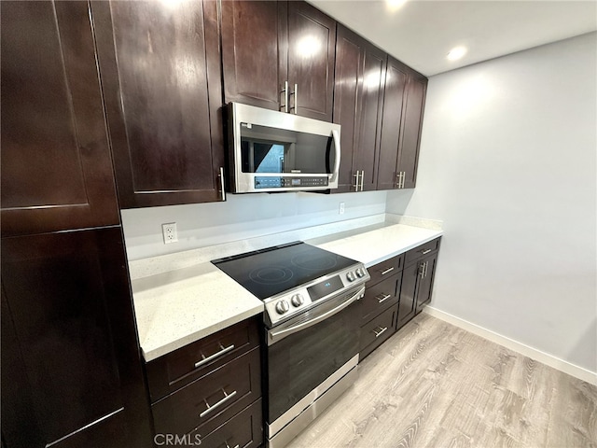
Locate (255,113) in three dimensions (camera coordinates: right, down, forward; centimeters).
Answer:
(-21, -52, 110)

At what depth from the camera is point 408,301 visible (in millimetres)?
2186

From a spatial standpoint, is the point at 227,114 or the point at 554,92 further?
the point at 554,92

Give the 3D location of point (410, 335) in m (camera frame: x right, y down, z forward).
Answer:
(1.09, 1.08, 2.24)

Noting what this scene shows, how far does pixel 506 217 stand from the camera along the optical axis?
1976 millimetres

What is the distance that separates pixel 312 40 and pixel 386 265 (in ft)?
5.12

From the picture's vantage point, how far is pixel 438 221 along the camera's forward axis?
2373mm

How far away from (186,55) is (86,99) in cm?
52

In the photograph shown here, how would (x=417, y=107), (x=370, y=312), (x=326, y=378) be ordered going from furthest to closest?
(x=417, y=107) → (x=370, y=312) → (x=326, y=378)

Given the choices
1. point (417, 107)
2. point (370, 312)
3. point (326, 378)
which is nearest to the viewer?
point (326, 378)

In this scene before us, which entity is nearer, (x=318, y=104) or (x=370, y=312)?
(x=318, y=104)

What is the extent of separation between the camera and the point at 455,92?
2119 mm

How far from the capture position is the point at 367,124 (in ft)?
5.88

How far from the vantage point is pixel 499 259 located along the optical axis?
2051 mm

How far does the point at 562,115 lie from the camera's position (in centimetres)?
167

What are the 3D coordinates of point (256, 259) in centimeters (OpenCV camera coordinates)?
(-28, 24, 154)

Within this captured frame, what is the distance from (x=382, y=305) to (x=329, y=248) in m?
0.64

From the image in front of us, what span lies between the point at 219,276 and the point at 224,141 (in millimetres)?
717

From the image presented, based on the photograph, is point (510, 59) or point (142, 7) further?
point (510, 59)

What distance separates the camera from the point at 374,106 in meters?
1.81

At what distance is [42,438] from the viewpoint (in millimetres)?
645

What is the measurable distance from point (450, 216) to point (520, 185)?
566mm

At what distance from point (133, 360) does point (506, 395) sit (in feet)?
7.70
